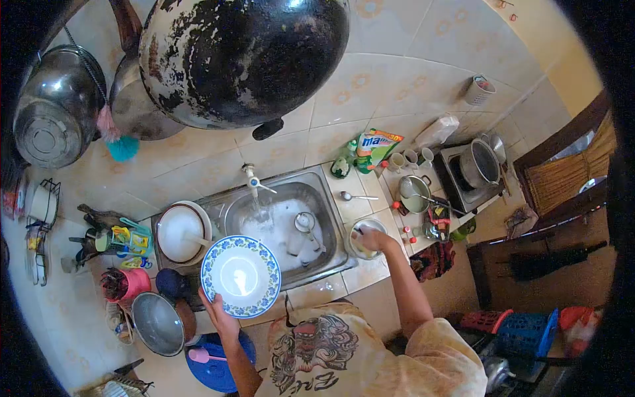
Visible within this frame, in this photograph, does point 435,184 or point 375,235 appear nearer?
point 375,235

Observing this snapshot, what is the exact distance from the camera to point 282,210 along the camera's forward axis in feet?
2.80

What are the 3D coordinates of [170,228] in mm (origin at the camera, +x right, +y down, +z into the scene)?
(-493, 100, 580)

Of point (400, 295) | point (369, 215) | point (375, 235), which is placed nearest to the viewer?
point (400, 295)

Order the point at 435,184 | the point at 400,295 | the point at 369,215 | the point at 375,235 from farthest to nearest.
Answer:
the point at 435,184 > the point at 369,215 > the point at 375,235 > the point at 400,295

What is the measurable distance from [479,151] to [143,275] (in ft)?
5.56

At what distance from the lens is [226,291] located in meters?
0.41

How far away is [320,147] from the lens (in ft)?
2.21

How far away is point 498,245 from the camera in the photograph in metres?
1.45

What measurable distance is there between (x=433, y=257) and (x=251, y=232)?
5.176 feet

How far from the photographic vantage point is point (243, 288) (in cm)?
44.1

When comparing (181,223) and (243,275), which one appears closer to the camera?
(243,275)

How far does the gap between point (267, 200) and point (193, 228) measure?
345 mm

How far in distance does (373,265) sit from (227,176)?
1.955 feet

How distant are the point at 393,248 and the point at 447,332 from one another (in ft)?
0.86

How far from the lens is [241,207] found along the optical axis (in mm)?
791

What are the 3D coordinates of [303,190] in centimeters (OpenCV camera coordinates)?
(-3.4, -3.8, 83.2)

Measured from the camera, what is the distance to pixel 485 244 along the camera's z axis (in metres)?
1.51

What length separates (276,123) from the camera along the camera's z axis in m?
0.35

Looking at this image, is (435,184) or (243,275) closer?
(243,275)

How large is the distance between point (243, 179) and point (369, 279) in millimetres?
572

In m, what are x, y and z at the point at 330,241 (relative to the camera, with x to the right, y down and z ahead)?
(0.071, 0.166, 0.796)

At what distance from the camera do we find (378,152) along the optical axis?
0.72 metres
